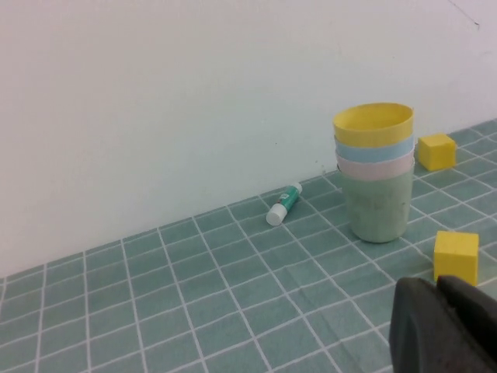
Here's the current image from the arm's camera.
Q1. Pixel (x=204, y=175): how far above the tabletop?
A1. approximately 5.3 centimetres

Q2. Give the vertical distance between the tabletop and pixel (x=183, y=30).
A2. approximately 24.0 centimetres

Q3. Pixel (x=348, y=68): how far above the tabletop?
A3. approximately 14.3 centimetres

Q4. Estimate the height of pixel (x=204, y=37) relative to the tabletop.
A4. approximately 22.6 centimetres

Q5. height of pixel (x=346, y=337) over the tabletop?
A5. approximately 0.0 centimetres

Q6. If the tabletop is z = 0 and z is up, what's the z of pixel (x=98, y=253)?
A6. approximately 0.0 centimetres

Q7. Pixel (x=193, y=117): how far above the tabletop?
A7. approximately 13.7 centimetres

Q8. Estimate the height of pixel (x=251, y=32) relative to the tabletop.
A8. approximately 22.0 centimetres

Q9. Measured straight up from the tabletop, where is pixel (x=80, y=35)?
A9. approximately 25.8 centimetres

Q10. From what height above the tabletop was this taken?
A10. approximately 30.8 centimetres

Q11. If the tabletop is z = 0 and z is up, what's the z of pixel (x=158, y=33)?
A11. approximately 24.2 centimetres

